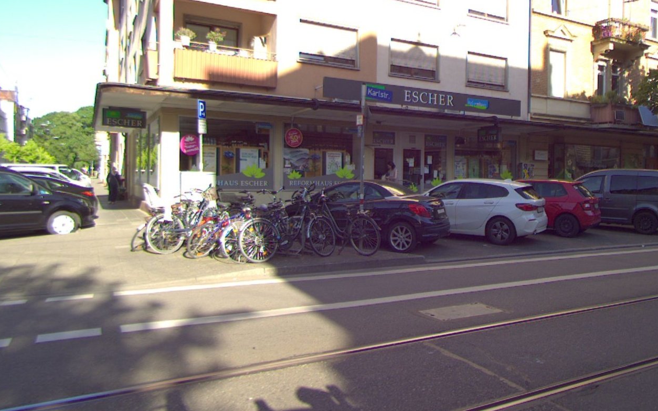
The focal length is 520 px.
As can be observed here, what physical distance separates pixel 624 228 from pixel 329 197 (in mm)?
9666

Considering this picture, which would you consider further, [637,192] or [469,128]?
[469,128]

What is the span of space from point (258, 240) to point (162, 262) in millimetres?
1518

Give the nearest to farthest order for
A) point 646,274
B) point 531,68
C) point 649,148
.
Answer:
point 646,274, point 531,68, point 649,148

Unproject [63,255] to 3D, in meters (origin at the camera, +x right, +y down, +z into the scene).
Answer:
(-4.43, 0.79, 9.43)

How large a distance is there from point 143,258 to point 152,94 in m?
7.08

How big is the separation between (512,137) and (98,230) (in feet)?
54.1

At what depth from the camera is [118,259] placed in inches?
356

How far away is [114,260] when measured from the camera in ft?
29.7

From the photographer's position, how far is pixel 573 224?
12.8 meters

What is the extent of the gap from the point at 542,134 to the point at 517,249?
45.6 feet

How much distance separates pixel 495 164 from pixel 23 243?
1729 cm

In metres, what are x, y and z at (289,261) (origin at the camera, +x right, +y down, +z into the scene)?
(-0.61, 0.86, 8.51)

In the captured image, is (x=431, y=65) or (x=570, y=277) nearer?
(x=570, y=277)

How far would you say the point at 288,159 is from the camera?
58.3 ft

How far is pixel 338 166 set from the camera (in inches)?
715

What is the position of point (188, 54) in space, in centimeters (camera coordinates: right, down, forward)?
(-407, -428, 1560)

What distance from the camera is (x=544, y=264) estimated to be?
8495mm

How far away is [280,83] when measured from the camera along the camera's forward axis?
17.0 m

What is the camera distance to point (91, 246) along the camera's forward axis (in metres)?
10.6

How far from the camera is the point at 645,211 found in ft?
45.3

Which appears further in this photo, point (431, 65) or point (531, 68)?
point (531, 68)

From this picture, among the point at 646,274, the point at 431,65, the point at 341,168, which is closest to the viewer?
the point at 646,274
